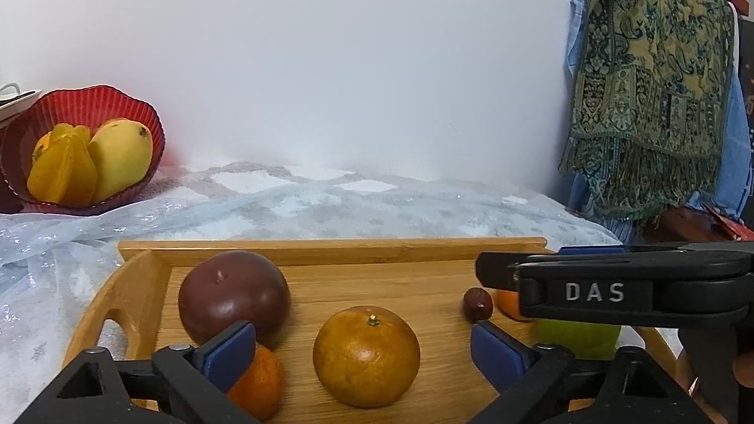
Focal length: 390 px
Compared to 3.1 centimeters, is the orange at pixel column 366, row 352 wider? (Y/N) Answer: Y
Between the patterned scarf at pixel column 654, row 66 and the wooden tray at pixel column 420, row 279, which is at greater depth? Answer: the patterned scarf
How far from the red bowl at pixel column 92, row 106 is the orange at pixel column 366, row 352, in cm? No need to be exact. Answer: 51 centimeters
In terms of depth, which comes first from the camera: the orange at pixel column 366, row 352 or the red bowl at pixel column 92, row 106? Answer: the orange
